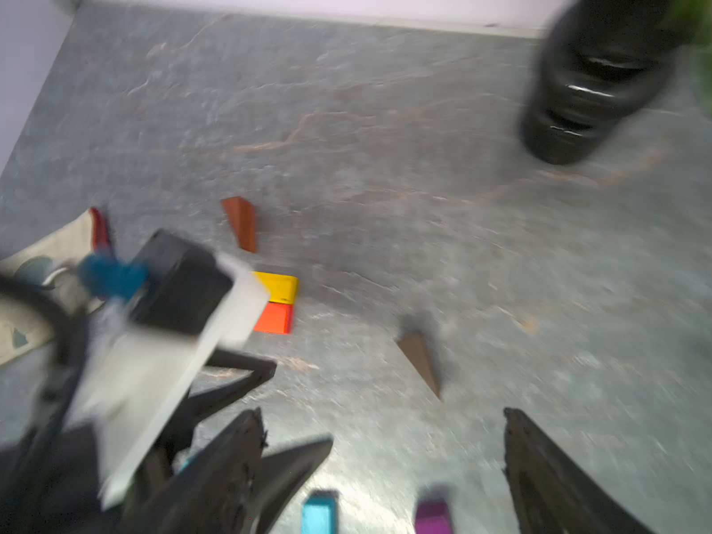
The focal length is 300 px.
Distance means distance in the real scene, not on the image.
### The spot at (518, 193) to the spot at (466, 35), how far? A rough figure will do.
Approximately 20 cm

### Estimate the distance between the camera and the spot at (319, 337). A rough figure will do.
Approximately 34 cm

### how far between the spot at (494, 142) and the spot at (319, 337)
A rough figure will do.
Approximately 28 cm

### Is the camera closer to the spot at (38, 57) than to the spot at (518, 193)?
No

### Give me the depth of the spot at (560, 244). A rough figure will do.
Approximately 29 cm

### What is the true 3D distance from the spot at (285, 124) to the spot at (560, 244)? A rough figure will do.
Approximately 36 cm

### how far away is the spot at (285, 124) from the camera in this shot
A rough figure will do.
Approximately 40 cm

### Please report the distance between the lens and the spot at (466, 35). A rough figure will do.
Approximately 36 cm

